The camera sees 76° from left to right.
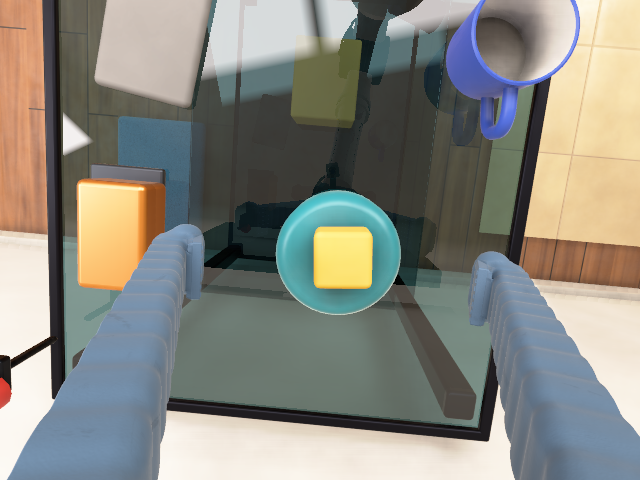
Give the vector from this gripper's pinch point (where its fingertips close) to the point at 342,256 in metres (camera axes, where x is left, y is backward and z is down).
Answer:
(-0.005, -0.009, -0.009)

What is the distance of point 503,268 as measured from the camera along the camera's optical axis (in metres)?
0.268

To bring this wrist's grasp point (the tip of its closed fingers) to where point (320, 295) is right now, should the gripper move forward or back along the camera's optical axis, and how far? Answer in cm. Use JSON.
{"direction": "forward", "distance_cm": 5.5}

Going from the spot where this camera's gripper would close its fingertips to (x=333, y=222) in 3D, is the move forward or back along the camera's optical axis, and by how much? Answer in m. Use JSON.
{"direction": "forward", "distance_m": 0.045}

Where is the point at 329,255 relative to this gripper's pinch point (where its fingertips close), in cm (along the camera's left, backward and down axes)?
(0.5, -0.9, -1.0)

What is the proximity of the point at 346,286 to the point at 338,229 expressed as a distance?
1.78 inches

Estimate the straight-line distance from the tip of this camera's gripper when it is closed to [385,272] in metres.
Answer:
0.067

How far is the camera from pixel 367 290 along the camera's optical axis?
1.166 feet

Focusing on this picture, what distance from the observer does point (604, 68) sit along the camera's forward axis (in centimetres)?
115.6

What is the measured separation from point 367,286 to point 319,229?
0.058 meters

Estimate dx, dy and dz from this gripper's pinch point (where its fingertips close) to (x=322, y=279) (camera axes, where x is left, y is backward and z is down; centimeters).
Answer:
(1.0, -1.2, 0.9)

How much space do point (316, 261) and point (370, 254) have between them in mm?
41

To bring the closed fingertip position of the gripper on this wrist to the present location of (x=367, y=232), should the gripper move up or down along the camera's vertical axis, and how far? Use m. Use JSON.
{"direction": "up", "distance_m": 0.027}

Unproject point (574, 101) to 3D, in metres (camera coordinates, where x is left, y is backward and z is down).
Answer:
(-0.726, -1.172, -0.395)

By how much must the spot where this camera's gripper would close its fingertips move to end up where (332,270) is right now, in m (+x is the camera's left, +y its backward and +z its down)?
(0.002, -0.011, 0.002)

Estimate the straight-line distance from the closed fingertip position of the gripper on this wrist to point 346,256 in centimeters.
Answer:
1.5

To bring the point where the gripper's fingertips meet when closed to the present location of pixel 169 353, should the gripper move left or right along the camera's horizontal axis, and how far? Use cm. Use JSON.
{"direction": "left", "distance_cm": 6.2}

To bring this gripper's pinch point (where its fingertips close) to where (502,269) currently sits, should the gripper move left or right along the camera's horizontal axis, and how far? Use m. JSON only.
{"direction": "right", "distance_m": 0.106}

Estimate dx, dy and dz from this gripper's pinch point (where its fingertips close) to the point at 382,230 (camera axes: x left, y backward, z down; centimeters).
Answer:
(-4.1, -4.5, -2.9)

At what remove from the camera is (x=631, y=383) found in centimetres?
65.6
